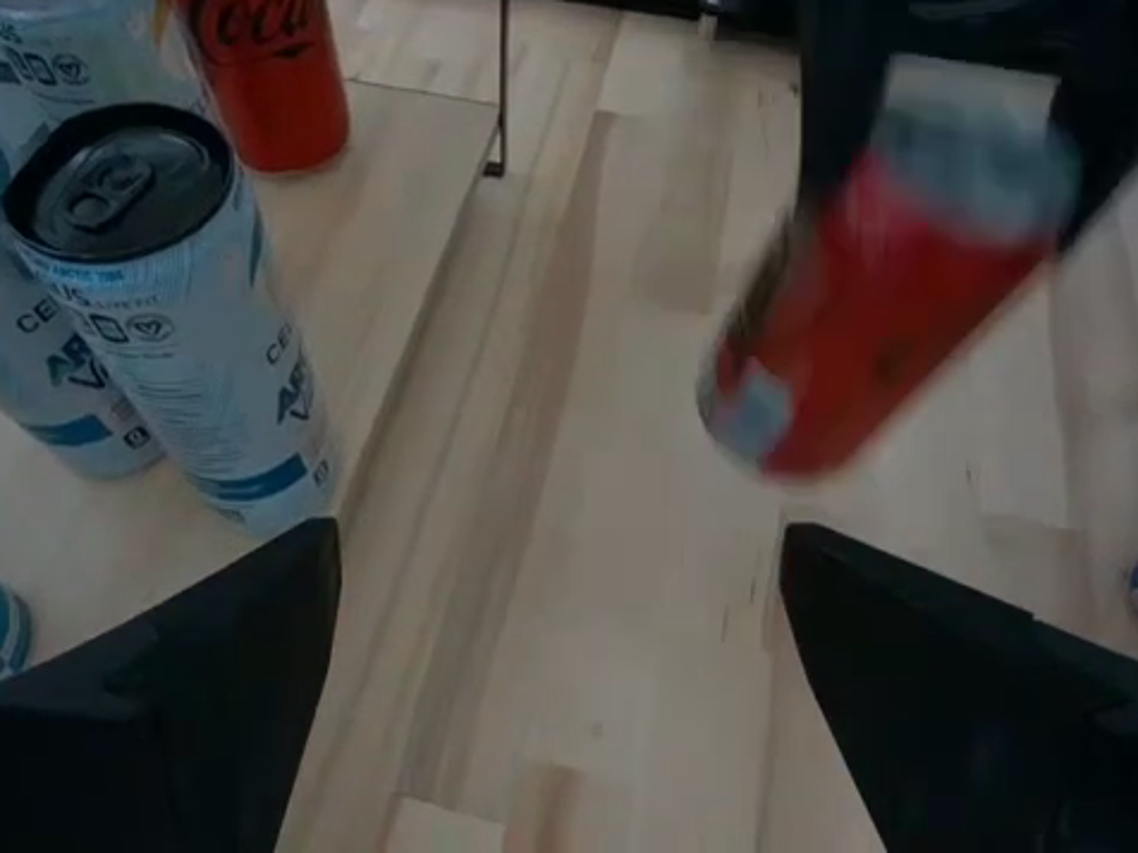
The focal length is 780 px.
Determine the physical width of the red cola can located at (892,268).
About 2.2 inches
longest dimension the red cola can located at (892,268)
About 4.7 inches
